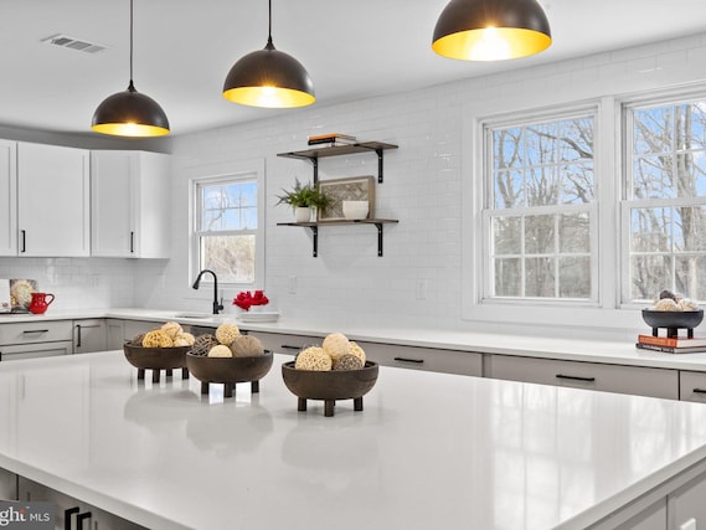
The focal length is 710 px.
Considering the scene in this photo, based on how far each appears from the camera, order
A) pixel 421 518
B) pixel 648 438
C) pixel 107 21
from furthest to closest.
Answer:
pixel 107 21 > pixel 648 438 > pixel 421 518

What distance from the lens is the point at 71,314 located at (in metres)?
5.91

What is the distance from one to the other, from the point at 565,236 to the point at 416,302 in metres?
1.09

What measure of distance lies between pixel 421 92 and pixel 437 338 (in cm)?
173

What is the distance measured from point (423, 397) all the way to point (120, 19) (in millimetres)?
2536

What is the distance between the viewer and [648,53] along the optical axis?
3.77 m

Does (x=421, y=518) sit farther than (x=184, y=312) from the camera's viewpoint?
No

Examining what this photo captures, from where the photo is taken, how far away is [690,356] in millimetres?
3102

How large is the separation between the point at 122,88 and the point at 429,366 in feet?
9.24

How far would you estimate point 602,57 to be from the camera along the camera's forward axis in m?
3.93

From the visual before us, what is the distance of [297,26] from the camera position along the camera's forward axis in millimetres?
3578

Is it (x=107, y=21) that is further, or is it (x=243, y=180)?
(x=243, y=180)

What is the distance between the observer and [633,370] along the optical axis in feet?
10.2

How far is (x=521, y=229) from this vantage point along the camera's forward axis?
14.4 feet

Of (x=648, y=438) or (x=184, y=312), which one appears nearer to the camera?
(x=648, y=438)

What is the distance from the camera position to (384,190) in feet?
16.2

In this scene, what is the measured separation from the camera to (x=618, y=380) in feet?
10.4

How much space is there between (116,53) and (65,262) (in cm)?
301

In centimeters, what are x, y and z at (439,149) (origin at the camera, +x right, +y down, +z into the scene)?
(57, -75, 463)

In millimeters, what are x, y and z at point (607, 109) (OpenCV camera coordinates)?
(1411, -860, 3924)

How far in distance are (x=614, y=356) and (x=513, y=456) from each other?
196cm

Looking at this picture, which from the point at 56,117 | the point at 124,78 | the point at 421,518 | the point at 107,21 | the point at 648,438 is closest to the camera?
the point at 421,518

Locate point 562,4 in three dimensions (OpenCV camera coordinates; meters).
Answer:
(0.96, -1.19, 3.23)
